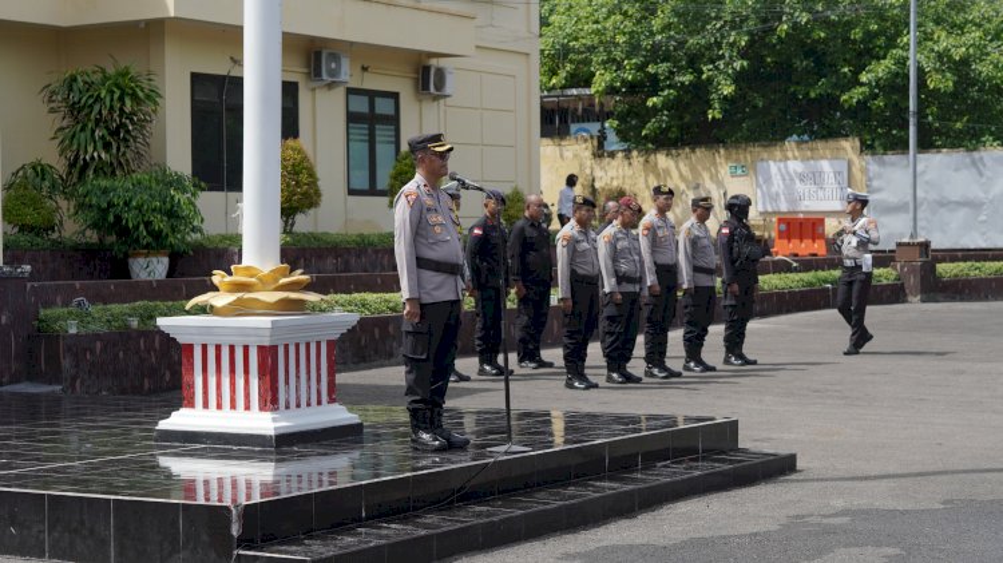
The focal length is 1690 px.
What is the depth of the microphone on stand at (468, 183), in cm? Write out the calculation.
Opposite edges: (449, 172), (485, 192)
Real span: about 24.1 cm
Span in the image = sqrt((485 - 449)^2 + (192 - 172)^2) = 41 px
Distance from the camera = focal length * real span / span in the image = 1690 * 24.1 / 41 = 993.4 cm
